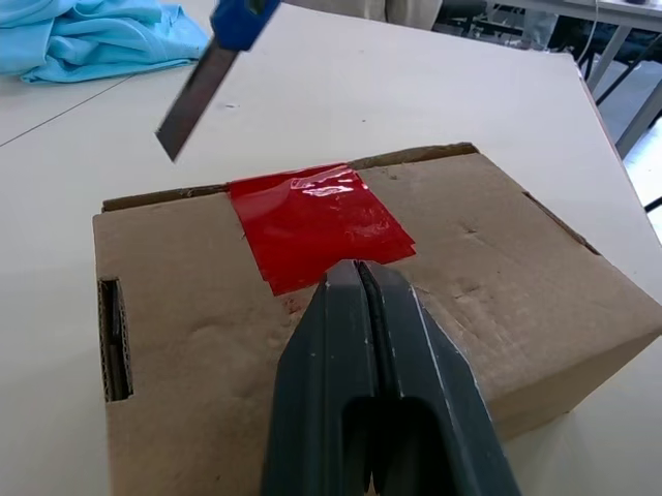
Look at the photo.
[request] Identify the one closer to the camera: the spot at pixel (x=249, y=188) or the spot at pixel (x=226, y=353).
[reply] spot at pixel (x=226, y=353)
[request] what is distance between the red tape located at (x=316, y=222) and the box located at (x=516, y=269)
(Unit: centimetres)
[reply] 6.2
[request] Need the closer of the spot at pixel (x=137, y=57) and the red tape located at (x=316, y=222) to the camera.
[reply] red tape located at (x=316, y=222)
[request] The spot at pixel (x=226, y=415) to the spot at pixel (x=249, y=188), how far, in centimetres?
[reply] 7.8
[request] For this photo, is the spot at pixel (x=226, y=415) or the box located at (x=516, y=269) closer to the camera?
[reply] spot at pixel (x=226, y=415)
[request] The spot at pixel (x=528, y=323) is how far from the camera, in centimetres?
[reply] 10.6
